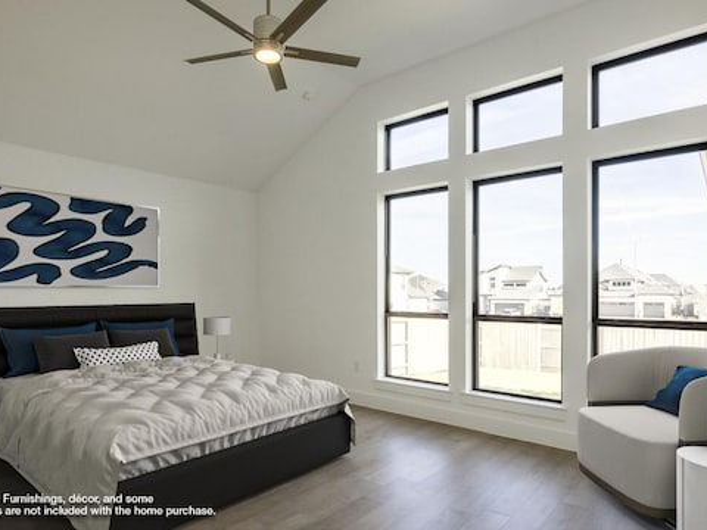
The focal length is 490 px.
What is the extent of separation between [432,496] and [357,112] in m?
4.22

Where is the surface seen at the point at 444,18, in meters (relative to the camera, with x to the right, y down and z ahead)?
(0.80, -2.19, 4.36)

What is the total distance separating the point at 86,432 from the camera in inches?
107

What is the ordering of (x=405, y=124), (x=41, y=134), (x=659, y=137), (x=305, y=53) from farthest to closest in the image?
(x=405, y=124), (x=41, y=134), (x=659, y=137), (x=305, y=53)

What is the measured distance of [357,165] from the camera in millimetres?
5752

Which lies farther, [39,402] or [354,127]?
[354,127]

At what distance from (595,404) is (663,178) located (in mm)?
1876

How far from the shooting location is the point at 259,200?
6.88 metres

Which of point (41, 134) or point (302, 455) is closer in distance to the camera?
point (302, 455)

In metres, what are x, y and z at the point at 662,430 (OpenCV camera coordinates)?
(1.83, 0.99, 2.95)

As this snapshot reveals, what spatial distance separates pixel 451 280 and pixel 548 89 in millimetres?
1996

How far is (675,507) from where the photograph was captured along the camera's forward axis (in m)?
2.77

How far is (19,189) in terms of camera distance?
464 centimetres

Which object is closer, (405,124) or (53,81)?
(53,81)

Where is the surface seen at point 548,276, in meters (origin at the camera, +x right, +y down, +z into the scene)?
(1.77, 0.10, 4.49)

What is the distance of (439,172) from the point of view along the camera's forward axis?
200 inches

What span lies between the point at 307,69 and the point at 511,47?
2040 mm

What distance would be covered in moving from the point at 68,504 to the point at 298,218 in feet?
14.0

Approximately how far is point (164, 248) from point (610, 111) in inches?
191

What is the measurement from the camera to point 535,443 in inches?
168

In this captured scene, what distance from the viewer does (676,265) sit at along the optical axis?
3.85 m

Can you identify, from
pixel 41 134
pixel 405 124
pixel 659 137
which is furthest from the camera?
pixel 405 124

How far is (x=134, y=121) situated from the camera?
496 cm
